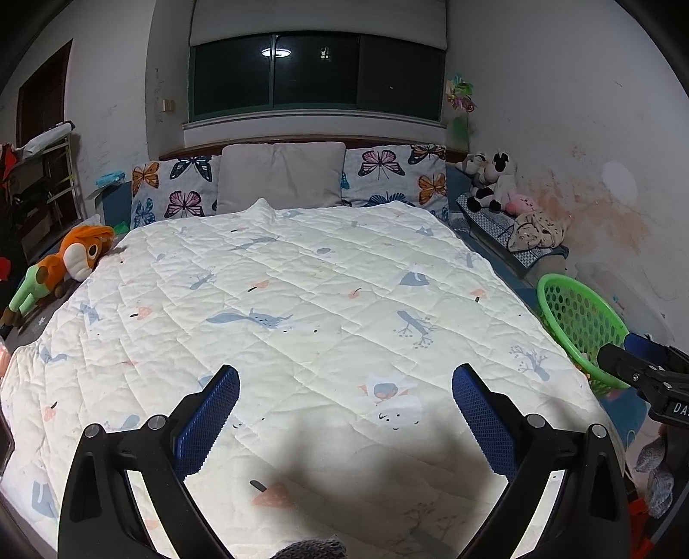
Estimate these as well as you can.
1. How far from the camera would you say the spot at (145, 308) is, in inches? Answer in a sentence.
The camera is 11.5 inches from the spot at (145, 308).
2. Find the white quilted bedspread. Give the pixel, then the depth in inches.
(327, 301), 12.7 inches
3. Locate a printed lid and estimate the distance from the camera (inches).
This image doesn't seem to have a printed lid in it.
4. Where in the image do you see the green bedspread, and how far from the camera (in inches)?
There isn't a green bedspread in this view.
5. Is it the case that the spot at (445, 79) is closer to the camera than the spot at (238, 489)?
No
